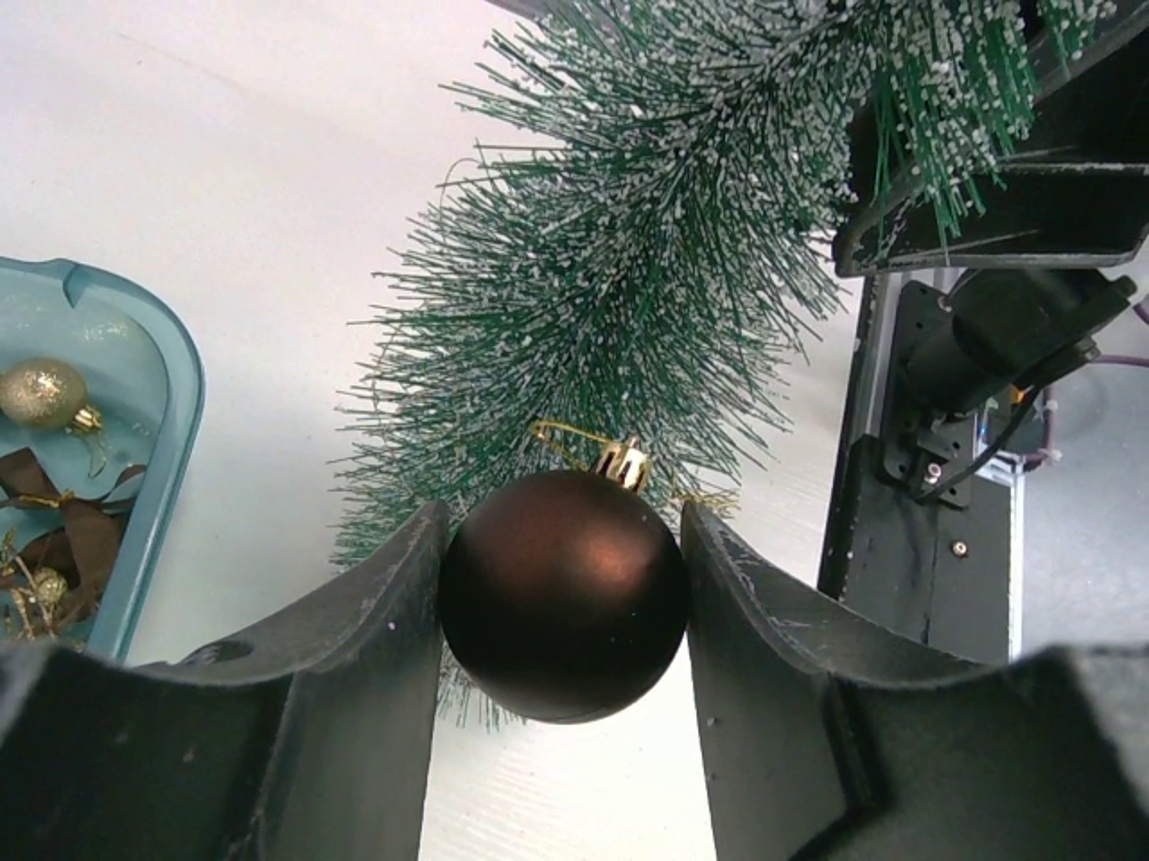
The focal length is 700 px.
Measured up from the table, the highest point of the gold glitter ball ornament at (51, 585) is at 2.6 cm.
